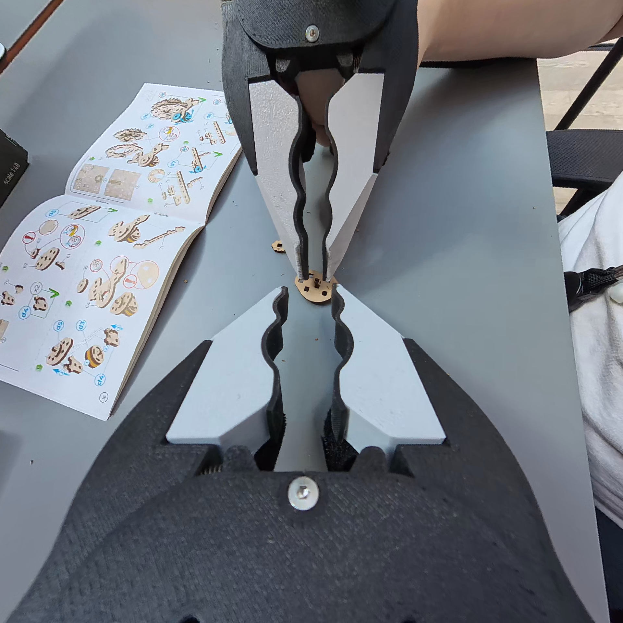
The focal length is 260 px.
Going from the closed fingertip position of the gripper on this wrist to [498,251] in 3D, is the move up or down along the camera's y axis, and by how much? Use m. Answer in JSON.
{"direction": "up", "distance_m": 0.027}

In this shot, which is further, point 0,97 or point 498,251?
point 0,97

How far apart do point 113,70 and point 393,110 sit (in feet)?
1.168

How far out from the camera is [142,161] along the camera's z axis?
232mm

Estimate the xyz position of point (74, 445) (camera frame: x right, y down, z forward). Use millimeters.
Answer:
(-147, 83, 162)

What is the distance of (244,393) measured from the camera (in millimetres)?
75

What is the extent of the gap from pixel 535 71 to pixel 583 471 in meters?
0.325

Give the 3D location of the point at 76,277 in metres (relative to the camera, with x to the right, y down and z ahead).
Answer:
(-0.172, -0.025, 0.192)

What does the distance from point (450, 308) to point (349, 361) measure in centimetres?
12.0

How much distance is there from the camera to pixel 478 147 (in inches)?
8.48

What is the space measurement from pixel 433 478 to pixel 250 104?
0.169 metres

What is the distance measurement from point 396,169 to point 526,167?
100 millimetres

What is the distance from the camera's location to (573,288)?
0.187m

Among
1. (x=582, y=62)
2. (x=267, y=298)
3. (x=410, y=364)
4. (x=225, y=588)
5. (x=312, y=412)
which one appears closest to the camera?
(x=225, y=588)

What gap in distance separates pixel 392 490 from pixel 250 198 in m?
0.221

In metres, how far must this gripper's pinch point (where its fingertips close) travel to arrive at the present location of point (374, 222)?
0.086

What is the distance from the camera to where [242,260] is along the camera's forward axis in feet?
0.649

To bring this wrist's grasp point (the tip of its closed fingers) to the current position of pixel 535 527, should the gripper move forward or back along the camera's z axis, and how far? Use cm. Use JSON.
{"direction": "back", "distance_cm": 10.4}

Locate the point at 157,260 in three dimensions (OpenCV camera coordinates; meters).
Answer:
(-0.111, -0.037, 0.189)

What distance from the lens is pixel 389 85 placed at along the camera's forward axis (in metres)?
0.120

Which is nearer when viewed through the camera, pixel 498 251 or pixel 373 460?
pixel 373 460

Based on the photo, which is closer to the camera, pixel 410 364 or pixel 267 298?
pixel 410 364

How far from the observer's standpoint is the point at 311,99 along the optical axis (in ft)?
0.505

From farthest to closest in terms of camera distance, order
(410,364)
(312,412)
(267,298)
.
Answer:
(312,412), (267,298), (410,364)

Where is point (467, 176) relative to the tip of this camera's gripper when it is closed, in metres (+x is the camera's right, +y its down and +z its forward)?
(0.124, -0.093, 0.054)

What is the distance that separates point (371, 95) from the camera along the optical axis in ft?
0.403

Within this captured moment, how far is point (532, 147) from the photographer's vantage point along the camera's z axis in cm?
21.1
